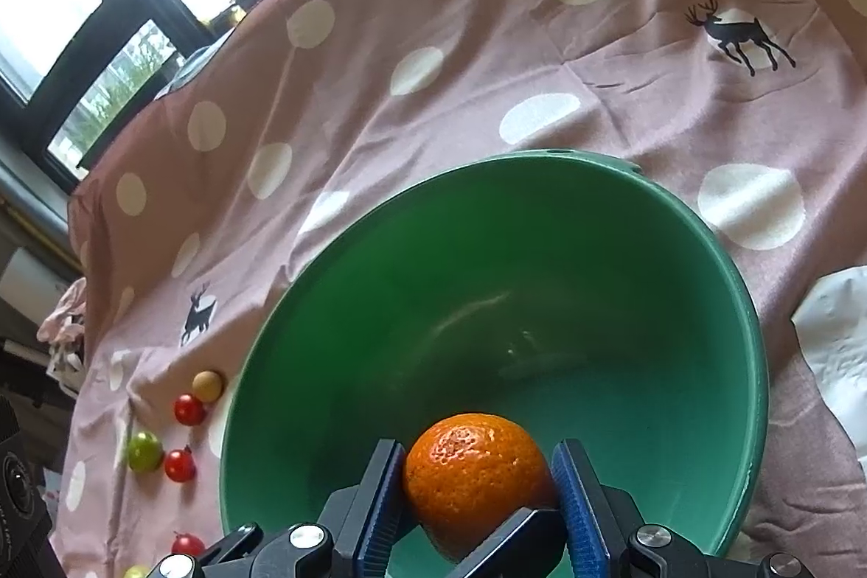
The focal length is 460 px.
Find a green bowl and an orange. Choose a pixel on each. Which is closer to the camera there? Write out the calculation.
Green bowl: at (550, 292), depth ≈ 20.9 cm
Orange: at (472, 468), depth ≈ 9.8 cm
Depths: 9.8 < 20.9
Closer: orange
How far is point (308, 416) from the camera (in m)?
0.208
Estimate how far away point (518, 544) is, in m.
0.086
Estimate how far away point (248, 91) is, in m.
0.456
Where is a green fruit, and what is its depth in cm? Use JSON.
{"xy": [144, 452], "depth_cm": 31.1}
